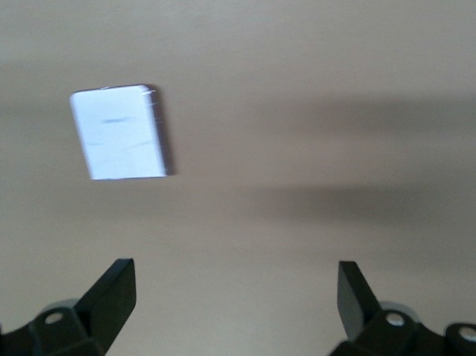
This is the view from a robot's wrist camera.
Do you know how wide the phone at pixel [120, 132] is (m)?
Roughly 0.078 m.
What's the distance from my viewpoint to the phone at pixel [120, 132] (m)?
Roughly 0.300 m.
